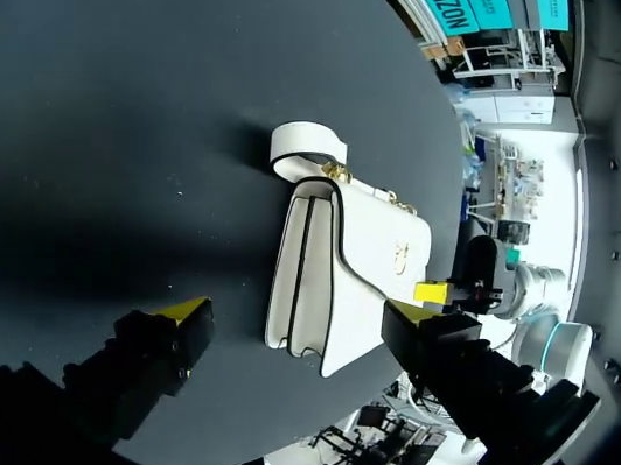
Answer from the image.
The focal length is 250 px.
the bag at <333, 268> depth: 146 mm.
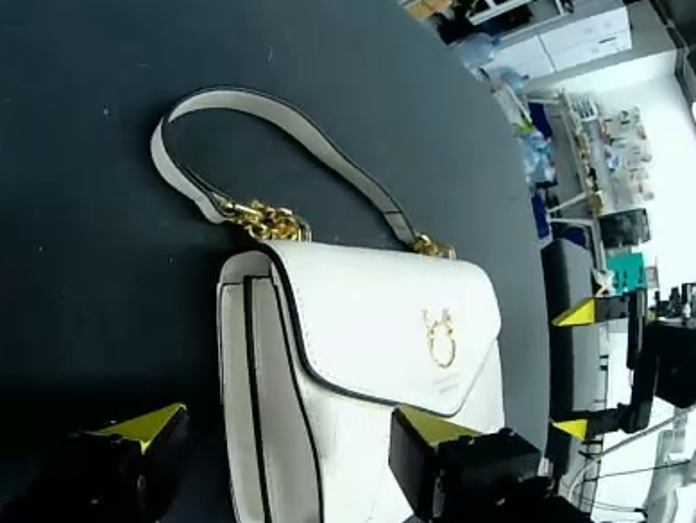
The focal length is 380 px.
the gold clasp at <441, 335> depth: 196 mm.
